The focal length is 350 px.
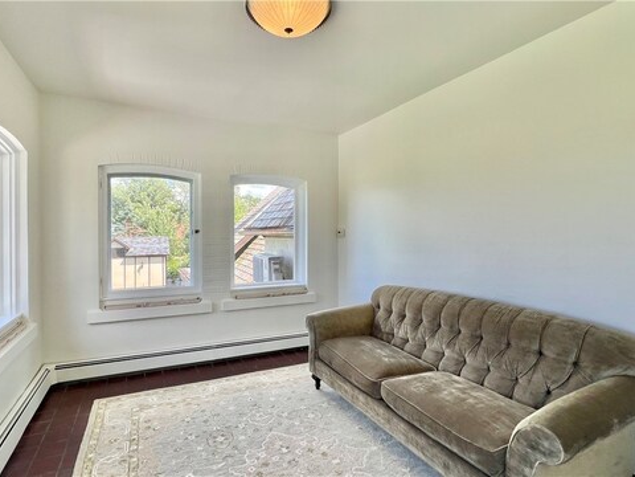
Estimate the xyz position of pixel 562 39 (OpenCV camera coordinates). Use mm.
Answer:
(1458, -1190, 2171)

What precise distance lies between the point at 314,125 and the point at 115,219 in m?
2.30

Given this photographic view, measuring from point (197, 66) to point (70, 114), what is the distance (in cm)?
142

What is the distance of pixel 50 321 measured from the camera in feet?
9.65

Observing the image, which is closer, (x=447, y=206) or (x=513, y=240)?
(x=513, y=240)

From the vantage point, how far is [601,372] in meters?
1.75

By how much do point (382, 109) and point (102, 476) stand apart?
354cm

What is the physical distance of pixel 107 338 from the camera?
3153 millimetres

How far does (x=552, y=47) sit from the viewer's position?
7.30 feet

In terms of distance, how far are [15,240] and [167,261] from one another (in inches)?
49.1

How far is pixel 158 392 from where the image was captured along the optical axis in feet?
9.27

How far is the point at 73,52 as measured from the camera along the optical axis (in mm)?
2233

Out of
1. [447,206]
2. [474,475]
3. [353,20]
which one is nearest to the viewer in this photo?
[474,475]

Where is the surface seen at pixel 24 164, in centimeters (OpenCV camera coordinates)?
(-220, -55, 250)

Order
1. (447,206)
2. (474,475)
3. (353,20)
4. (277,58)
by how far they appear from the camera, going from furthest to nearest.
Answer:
(447,206)
(277,58)
(353,20)
(474,475)

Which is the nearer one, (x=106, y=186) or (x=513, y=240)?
(x=513, y=240)

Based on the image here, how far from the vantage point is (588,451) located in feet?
5.15

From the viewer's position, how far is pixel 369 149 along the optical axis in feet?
12.6

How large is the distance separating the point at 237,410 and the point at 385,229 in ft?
7.05

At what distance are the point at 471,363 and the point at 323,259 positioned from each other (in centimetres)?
228

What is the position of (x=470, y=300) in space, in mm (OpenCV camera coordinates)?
(1076, 436, 2543)

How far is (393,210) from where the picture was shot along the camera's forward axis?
3516 mm

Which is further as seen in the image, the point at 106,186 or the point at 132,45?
the point at 106,186
